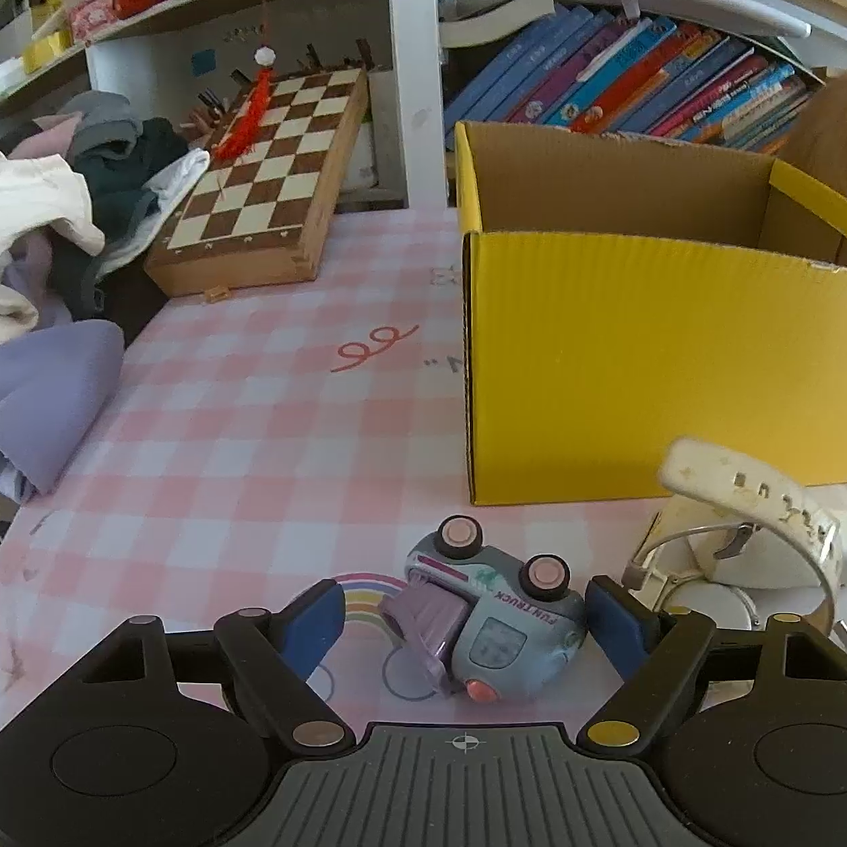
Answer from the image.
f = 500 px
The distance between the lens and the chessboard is 33 cm.
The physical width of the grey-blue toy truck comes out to 5 cm.
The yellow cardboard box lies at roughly 15 cm from the camera.
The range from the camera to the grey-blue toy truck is 13 cm.
